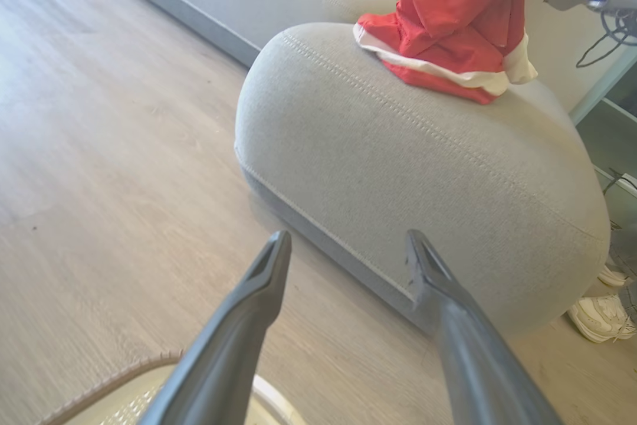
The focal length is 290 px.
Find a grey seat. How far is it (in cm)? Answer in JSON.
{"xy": [423, 177], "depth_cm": 35.6}
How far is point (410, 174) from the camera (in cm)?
36.1
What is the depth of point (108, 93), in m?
0.66
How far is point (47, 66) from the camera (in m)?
0.64
